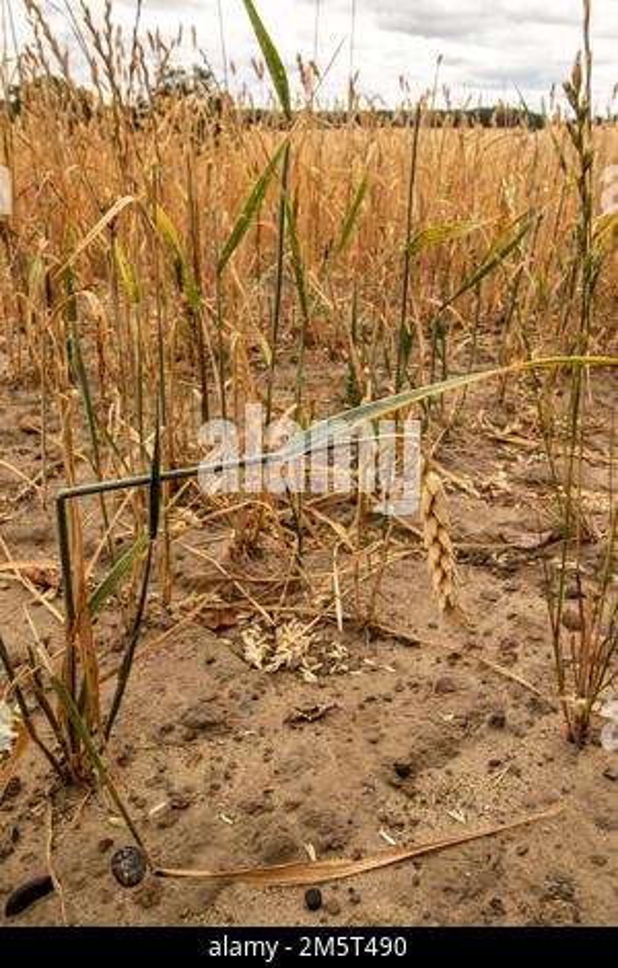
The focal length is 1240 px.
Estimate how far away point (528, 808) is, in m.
0.811
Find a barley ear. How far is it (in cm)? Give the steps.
Position in the image: (439, 542)
Edge pixels: (427, 462), (450, 616)
Apparent size = √((450 - 427)² + (616 - 462)²) = 156 px
Actual size ≈ 8.1 cm
Depth = focal length × actual size / apparent size = 1240 × 8.1 / 156 = 64.4 cm
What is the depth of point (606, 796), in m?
0.819
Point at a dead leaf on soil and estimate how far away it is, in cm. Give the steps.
Position in the image: (347, 866)
Edge pixels: (157, 874), (561, 812)
Apparent size = √((561 - 157)² + (874 - 812)²) = 409 px
Actual size ≈ 24.8 cm
Depth = focal length × actual size / apparent size = 1240 × 24.8 / 409 = 75.2 cm
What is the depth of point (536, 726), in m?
0.881
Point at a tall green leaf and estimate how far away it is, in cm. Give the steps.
Position in the image: (250, 211)
Edge pixels: (219, 272), (287, 139)
Apparent size = √((287 - 219)² + (272 - 139)²) = 149 px
Actual size ≈ 10.3 cm
Depth = focal length × actual size / apparent size = 1240 × 10.3 / 149 = 85.7 cm
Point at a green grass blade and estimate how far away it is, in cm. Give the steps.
Position in the image: (143, 592)
Edge pixels: (106, 736), (159, 427)
Apparent size = √((159 - 106)² + (736 - 427)²) = 314 px
Actual size ≈ 19.5 cm
Depth = focal length × actual size / apparent size = 1240 × 19.5 / 314 = 77.0 cm
